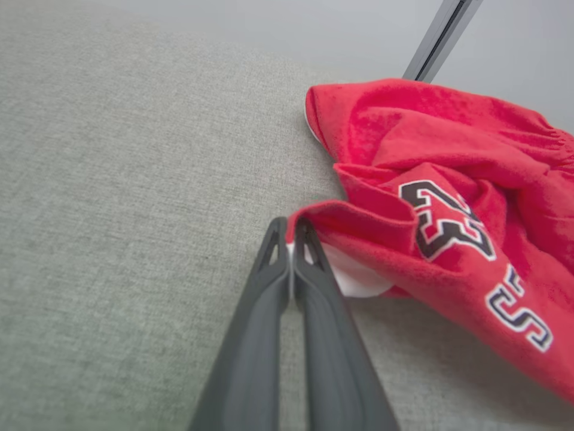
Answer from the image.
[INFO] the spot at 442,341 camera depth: 129 millimetres
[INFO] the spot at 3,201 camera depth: 122 millimetres
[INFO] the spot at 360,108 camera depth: 178 millimetres
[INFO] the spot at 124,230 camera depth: 125 millimetres
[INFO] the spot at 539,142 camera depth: 192 millimetres
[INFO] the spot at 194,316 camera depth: 111 millimetres
